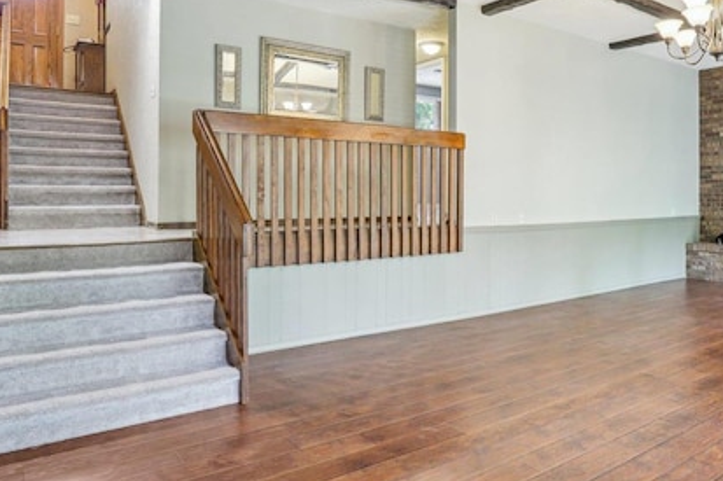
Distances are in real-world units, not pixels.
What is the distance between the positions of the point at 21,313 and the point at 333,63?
11.9 feet

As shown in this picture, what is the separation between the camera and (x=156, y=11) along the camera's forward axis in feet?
16.6

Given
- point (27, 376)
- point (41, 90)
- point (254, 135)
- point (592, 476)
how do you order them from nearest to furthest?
point (592, 476) < point (27, 376) < point (254, 135) < point (41, 90)

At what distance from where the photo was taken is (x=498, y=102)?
5616 mm

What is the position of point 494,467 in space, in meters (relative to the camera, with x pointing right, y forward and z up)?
(0.60, 2.54, -1.01)

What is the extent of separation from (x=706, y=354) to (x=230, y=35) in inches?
191

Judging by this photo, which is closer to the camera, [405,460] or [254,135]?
[405,460]

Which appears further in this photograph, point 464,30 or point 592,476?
point 464,30

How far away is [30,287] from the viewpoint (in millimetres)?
3527

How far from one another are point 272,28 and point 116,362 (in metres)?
3.45

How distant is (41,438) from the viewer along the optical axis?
2.99 metres

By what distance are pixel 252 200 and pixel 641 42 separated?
504cm

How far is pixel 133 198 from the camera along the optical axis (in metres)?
5.75

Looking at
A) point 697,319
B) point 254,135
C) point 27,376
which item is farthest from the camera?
point 697,319

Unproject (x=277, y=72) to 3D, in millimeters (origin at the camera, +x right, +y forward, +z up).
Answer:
(-798, 5517, 1646)

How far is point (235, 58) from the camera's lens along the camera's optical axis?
17.3ft

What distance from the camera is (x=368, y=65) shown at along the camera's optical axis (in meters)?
5.99

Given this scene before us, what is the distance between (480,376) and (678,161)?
5.76 m

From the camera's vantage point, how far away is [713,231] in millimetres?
7855

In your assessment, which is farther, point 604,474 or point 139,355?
point 139,355

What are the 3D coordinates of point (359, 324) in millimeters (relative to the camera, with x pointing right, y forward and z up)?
(8, 5001, -717)

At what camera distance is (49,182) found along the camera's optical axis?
569 centimetres

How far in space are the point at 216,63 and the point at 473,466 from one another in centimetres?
414
